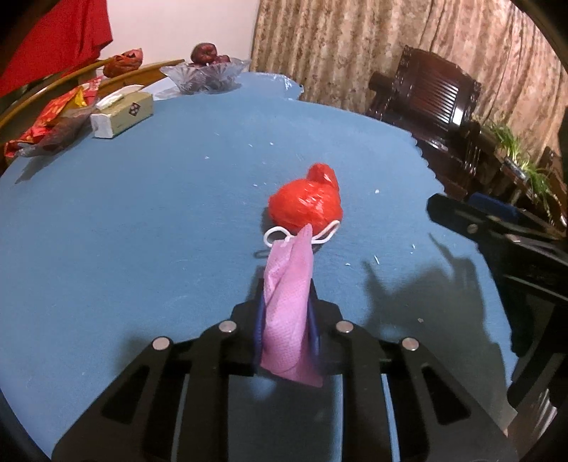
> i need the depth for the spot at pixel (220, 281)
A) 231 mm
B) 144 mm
B
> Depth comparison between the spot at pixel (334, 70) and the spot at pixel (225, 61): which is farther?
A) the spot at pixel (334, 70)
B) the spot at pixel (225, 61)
A
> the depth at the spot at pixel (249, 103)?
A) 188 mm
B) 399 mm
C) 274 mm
B
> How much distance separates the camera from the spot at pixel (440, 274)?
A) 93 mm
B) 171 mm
B
